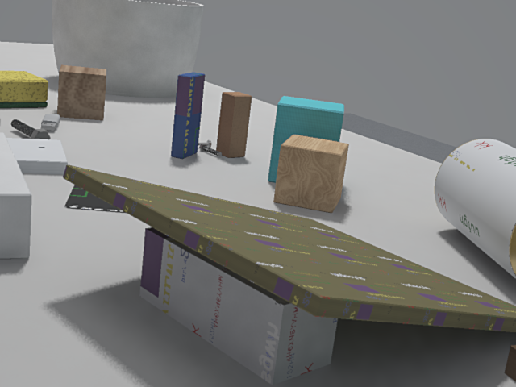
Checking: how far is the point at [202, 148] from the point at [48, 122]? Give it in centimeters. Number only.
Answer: 14.0
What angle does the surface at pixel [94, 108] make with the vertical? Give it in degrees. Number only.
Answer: 0
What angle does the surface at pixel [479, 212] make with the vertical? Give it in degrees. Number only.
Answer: 2
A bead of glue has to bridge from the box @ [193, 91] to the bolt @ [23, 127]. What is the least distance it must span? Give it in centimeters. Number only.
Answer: 9.9
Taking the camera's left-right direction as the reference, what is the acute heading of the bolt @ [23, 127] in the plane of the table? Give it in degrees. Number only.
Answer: 50
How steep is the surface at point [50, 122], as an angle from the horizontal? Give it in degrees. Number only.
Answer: 6
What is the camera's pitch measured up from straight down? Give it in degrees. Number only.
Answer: 74
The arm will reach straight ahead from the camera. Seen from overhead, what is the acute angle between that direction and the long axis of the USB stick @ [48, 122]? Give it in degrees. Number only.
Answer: 11
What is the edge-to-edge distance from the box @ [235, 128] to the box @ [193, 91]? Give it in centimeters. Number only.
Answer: 1.8
